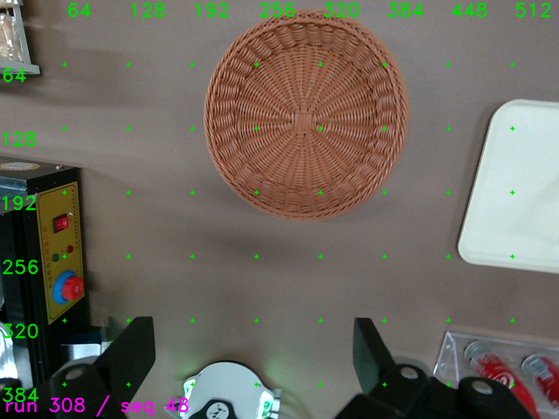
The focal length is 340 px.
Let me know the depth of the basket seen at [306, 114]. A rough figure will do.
approx. 52cm
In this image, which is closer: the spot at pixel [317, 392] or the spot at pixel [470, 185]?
the spot at pixel [470, 185]
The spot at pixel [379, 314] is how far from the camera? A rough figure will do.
approx. 63cm
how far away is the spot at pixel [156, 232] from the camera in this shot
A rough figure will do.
approx. 62cm
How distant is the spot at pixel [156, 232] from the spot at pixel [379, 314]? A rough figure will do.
approx. 44cm
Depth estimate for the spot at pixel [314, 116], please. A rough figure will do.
approx. 52cm
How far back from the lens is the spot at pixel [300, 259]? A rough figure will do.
approx. 61cm
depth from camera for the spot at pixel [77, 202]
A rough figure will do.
approx. 59cm
